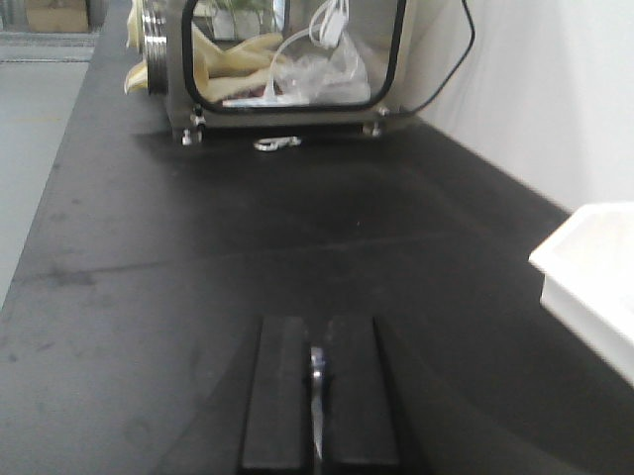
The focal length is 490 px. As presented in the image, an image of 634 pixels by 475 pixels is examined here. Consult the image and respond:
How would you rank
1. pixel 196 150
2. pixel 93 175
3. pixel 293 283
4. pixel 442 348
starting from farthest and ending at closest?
pixel 196 150 → pixel 93 175 → pixel 293 283 → pixel 442 348

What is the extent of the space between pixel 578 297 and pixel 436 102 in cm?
65.4

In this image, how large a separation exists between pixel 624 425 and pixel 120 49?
1.487 metres

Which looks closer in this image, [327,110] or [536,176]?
[536,176]

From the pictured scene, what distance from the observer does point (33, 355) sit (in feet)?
1.388

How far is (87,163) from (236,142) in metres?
0.259

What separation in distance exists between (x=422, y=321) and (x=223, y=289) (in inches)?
8.26

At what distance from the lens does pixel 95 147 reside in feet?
2.686

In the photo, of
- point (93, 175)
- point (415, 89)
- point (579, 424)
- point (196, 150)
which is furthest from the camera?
point (415, 89)

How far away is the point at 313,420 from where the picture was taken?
0.082 meters

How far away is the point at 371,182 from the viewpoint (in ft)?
2.581

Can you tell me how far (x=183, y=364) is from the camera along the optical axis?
428 millimetres

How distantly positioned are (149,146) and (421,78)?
23.43 inches

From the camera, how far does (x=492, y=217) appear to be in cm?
69.6

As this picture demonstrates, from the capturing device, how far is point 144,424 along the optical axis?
0.376 metres

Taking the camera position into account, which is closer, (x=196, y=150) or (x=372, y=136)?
(x=196, y=150)

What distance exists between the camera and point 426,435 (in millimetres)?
72

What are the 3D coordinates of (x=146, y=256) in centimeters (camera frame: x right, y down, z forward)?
(-19.5, 3.8, 55.8)

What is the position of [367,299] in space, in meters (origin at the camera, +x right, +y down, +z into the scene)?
(0.054, 0.082, 0.523)

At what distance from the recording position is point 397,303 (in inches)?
20.58

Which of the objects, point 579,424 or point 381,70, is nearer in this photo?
point 579,424

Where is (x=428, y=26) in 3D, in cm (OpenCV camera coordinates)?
(23.5, -41.8, 103.6)

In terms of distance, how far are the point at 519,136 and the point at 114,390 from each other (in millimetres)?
717
